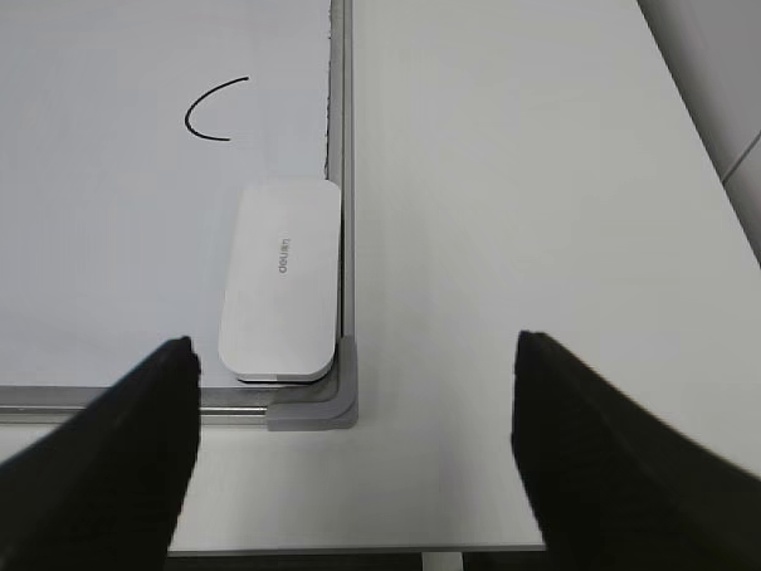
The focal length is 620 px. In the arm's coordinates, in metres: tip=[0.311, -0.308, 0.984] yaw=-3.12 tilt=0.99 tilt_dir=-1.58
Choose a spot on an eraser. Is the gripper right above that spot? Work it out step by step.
Eraser: pixel (281, 277)
Going straight down, the gripper lands at: (325, 537)
Offset right in the image ≈ -0.028 m
Offset up in the image ≈ 0.130 m
Image right, in the arm's axes = (cos(yaw), sin(yaw)) = (cos(-3.12), sin(-3.12)) = (-1.000, -0.022)
Image up, in the arm's axes = (-sin(yaw), cos(yaw)) = (0.022, -1.000)
Move = offset right × image right + offset up × image up = -0.028 × (-1.000, -0.022) + 0.130 × (0.022, -1.000) = (0.031, -0.129) m
New position = tip + move = (0.311, -0.308) + (0.031, -0.129) = (0.342, -0.437) m
Distance to move = √(0.031² + (-0.129)²) = 0.133 m
Lined up (within 0.02 m)? 0.133 ≥ 0.02, so no
